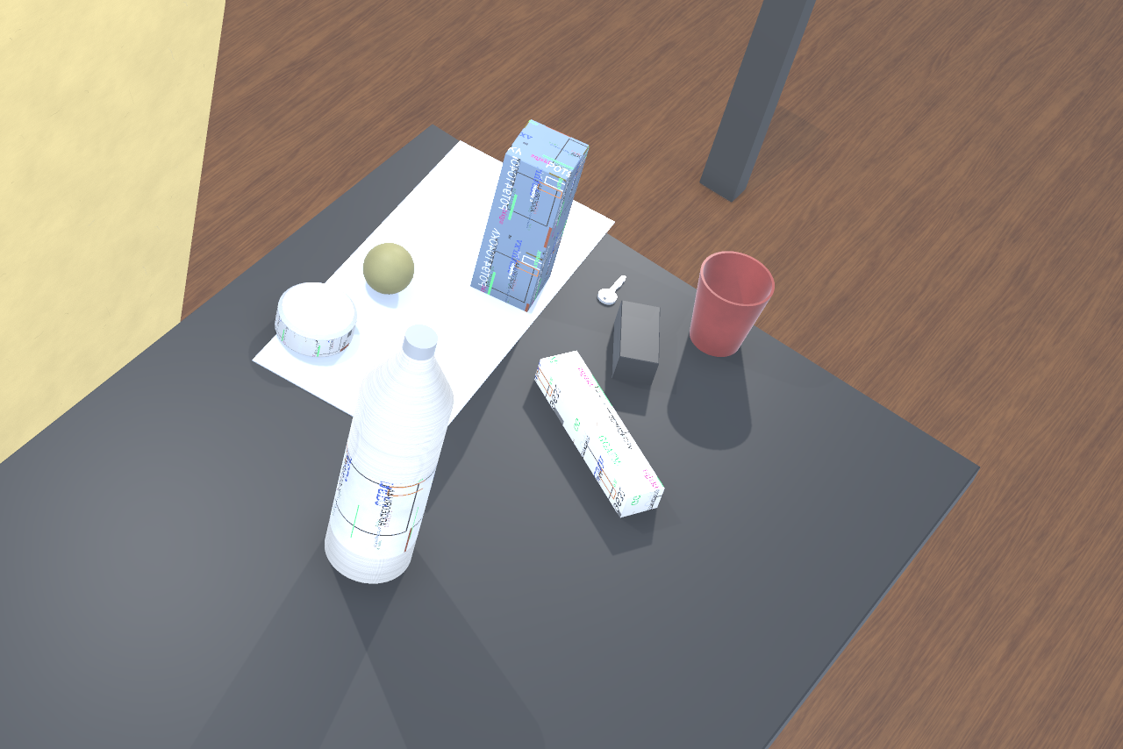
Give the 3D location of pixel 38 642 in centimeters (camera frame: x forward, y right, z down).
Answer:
(214.4, -48.6, 24.9)

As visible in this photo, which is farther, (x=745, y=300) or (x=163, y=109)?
(x=163, y=109)

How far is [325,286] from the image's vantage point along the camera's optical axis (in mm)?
2484

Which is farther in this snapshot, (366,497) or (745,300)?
(745,300)

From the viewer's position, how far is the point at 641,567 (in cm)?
236.3

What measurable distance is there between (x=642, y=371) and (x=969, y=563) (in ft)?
4.056

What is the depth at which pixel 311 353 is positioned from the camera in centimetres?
245.0

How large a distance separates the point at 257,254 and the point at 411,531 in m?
1.550

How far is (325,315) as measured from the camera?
96.66 inches

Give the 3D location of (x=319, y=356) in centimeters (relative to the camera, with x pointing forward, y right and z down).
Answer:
(245.4, -25.7, -1.9)

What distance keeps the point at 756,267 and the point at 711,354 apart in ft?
0.360

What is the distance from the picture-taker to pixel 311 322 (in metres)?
2.444

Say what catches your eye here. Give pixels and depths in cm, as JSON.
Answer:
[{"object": "key", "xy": [611, 294], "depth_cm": 262.0}]

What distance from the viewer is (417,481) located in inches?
85.46

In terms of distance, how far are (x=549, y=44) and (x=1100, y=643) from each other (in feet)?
4.913

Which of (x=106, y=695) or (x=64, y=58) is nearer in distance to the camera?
(x=106, y=695)

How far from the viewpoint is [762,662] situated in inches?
91.07

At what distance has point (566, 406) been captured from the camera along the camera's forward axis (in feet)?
8.054
